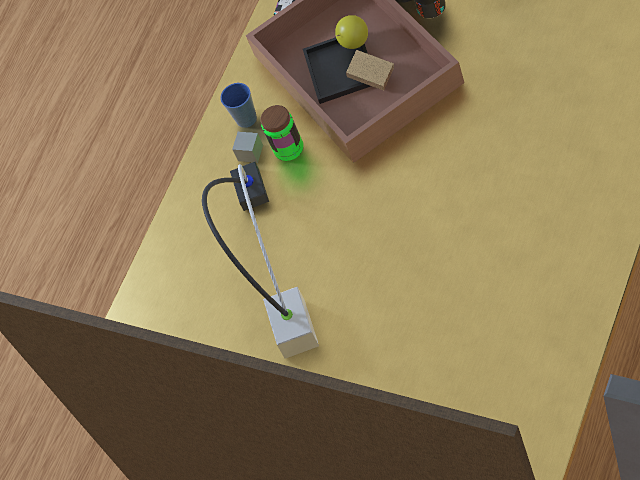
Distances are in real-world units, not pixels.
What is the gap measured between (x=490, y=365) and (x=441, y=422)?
54.2 centimetres

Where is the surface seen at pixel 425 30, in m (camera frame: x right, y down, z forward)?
(0.228, -0.452, 3.480)

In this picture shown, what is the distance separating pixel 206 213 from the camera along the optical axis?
314.8 cm

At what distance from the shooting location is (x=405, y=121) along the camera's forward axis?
3.447 m

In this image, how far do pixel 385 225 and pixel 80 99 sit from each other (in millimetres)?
1485

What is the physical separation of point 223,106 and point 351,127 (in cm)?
31.2

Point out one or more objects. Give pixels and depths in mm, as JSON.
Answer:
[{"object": "cup", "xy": [239, 104], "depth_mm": 3559}, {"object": "jar", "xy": [281, 133], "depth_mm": 3393}]

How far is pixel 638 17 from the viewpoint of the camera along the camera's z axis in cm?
345.7

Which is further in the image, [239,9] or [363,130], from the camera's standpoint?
[239,9]

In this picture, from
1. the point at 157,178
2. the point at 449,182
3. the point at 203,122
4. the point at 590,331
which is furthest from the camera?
the point at 157,178

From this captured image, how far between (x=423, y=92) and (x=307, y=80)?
0.300m

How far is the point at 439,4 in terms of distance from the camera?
3559 mm

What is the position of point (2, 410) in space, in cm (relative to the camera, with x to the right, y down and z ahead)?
(-80.0, 43.0, 406.2)

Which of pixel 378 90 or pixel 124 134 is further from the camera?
pixel 124 134

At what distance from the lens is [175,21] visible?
4595 millimetres

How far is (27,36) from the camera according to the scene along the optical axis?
4.702 meters

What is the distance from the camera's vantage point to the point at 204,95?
4.430 m

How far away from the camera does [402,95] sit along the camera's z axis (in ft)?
11.469
